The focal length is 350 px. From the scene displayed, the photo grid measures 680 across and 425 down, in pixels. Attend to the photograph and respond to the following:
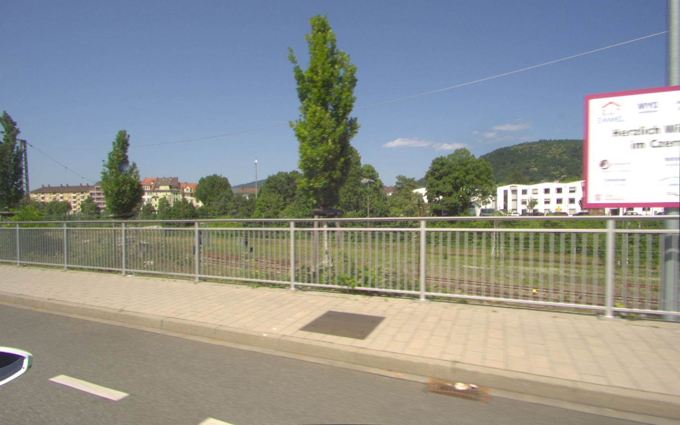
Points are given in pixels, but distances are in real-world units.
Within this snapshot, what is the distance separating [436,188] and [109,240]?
73763 mm

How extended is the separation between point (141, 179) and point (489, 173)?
7728cm

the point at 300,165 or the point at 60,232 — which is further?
the point at 60,232

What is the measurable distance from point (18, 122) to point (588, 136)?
18.8 metres

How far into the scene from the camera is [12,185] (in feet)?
44.9

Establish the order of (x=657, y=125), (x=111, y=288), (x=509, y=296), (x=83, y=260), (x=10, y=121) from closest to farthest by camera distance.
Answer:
(x=657, y=125)
(x=111, y=288)
(x=83, y=260)
(x=10, y=121)
(x=509, y=296)

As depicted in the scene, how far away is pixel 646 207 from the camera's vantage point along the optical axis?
15.0 ft

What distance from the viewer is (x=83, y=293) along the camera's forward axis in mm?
6568

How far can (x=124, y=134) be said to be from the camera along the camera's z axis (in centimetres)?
1074

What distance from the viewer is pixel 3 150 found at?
44.9 feet

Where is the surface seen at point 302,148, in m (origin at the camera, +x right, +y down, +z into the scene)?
(-0.78, -1.39, 7.14)

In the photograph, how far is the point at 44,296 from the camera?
6439 millimetres

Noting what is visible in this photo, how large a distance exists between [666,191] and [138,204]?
40.9 ft

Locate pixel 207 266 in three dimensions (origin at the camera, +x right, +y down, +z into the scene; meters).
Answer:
(-3.22, 1.10, 8.39)

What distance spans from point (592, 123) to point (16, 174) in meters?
18.4

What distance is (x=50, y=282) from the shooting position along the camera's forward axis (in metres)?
7.73

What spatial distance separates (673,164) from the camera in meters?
4.48

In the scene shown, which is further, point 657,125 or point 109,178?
point 109,178

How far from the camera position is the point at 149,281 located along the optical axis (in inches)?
299

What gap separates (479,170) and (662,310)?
48.9 metres

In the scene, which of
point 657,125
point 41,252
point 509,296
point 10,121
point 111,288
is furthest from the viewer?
point 509,296

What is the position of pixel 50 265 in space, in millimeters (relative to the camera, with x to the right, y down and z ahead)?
(-9262, 1426, 11095)
